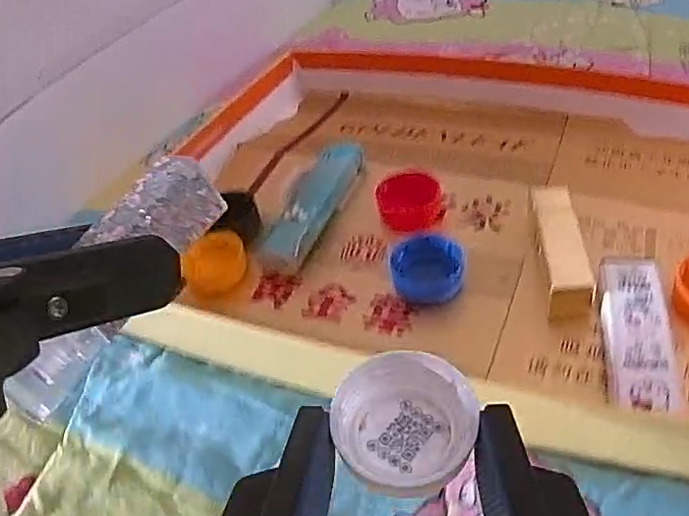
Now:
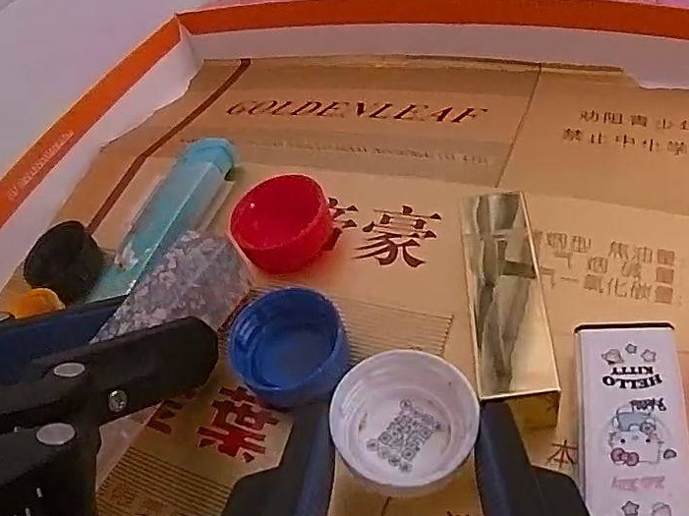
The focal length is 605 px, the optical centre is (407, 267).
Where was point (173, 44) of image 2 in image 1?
[287, 75]
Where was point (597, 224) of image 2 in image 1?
[608, 212]
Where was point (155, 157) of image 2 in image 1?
[291, 154]
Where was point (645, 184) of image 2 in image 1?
[638, 192]
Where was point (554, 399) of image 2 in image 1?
[589, 297]
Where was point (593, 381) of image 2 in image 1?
[612, 286]
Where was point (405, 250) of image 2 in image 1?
[490, 221]
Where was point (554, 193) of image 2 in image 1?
[581, 193]
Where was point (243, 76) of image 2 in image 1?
[344, 104]
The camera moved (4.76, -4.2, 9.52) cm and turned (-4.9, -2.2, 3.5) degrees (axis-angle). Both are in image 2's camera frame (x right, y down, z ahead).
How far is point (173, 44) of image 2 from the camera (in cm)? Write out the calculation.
Match in image 1: (287, 75)
Lens distortion: too large to triangulate
Depth by eye ≈ 28.0 cm
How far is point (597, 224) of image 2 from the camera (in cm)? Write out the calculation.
Match in image 1: (608, 212)
Lens distortion: too large to triangulate
Depth by eye ≈ 17.1 cm
